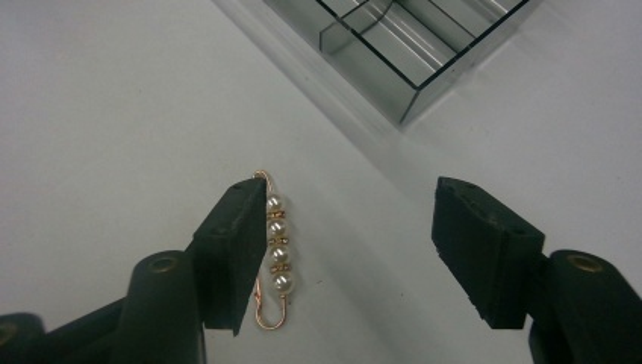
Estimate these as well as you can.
Q1. In this image, which is closer: the surface at 188,270 or the pearl pin @ 276,246?
[1] the surface at 188,270
[2] the pearl pin @ 276,246
A1. [1]

Q2. Depth estimate for the surface at 62,169, please.
[1] 17cm
[2] 33cm
A2. [1]

Q3. Depth to the surface at 433,78, please.
[1] 24cm
[2] 14cm
A3. [2]

Q4. Which has the larger distance to the camera, the surface at 397,49 or the surface at 202,216?
[1] the surface at 202,216
[2] the surface at 397,49
A4. [2]

Q5. Is the surface at 56,135 less than 9cm away from where the picture was taken?
[1] No
[2] Yes
A5. [1]

Q6. i need the depth for the surface at 268,175
[1] 56cm
[2] 31cm
[3] 101cm
[4] 18cm
A6. [4]

